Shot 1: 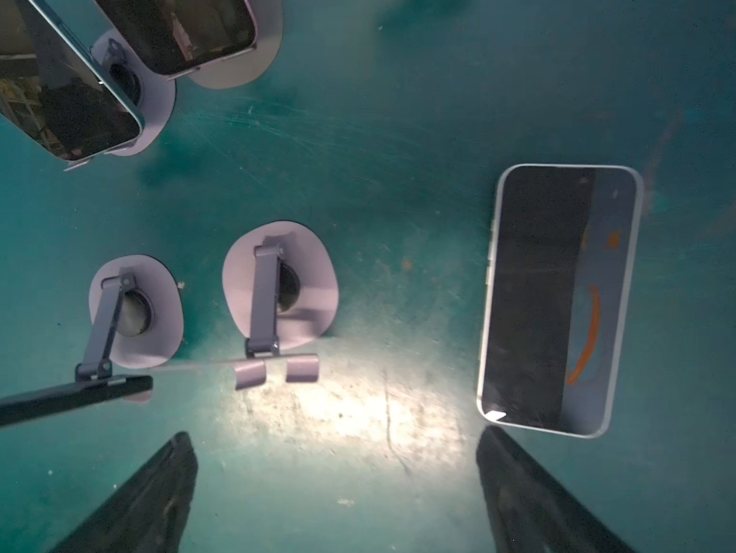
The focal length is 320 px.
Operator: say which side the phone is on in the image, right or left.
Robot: right
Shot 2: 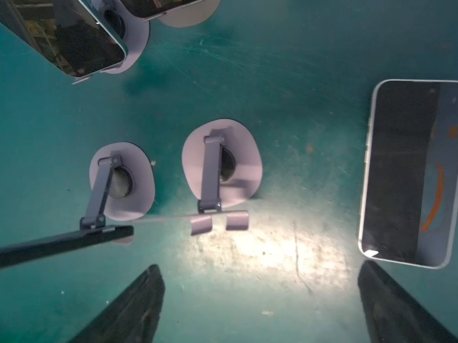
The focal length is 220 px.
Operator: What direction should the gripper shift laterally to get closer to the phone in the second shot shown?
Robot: right
